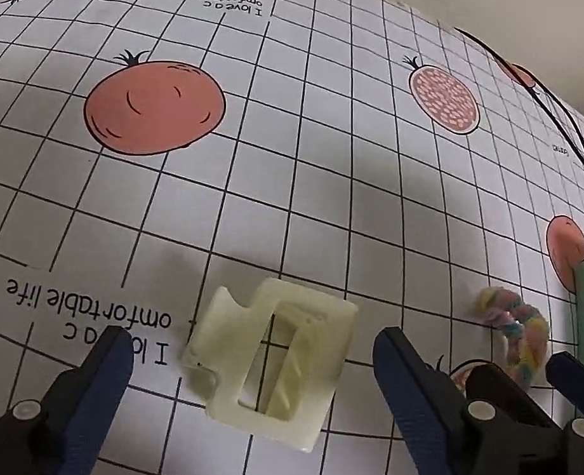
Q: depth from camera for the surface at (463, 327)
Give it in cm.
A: roughly 17.6 cm
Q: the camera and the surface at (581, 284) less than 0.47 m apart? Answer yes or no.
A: yes
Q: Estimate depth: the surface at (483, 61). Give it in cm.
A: roughly 30.7 cm
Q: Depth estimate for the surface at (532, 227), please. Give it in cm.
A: roughly 22.8 cm
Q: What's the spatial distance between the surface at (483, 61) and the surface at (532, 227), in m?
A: roughly 0.175 m
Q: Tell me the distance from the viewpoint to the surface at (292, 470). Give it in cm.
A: roughly 12.6 cm
